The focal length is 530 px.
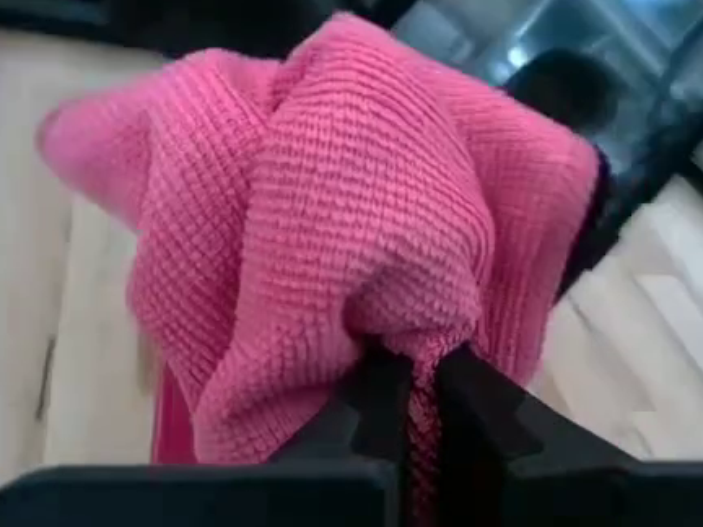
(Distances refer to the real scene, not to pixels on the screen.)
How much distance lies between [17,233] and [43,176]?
47 millimetres

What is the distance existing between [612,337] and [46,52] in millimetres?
458

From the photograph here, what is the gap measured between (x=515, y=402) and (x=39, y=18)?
45.6 centimetres

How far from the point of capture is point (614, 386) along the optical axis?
337 millimetres

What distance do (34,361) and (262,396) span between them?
7.65 inches

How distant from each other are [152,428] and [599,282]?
33.7cm

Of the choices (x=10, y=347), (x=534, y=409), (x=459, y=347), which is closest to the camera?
(x=534, y=409)

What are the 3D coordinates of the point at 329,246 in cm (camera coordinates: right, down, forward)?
(-0.3, -0.3, 8.2)

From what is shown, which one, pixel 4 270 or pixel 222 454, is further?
pixel 4 270

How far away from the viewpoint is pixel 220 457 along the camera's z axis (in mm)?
94

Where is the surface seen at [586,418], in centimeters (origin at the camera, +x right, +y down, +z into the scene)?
(14.1, 9.3, 31.1)

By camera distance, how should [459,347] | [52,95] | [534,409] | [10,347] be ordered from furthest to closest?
[52,95], [10,347], [459,347], [534,409]

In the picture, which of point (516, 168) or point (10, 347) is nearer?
point (516, 168)

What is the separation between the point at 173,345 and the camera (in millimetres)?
94

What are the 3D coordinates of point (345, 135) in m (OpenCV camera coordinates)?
(-0.001, -0.020, 0.085)

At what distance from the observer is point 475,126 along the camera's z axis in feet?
0.323

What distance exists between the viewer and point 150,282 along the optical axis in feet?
0.299

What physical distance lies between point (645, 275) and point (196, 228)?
0.440m

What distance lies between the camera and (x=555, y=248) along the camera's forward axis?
98 millimetres

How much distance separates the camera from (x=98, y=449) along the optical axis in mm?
220

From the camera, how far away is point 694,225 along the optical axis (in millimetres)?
525

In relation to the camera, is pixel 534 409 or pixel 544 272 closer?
pixel 534 409

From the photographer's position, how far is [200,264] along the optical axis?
0.299 ft
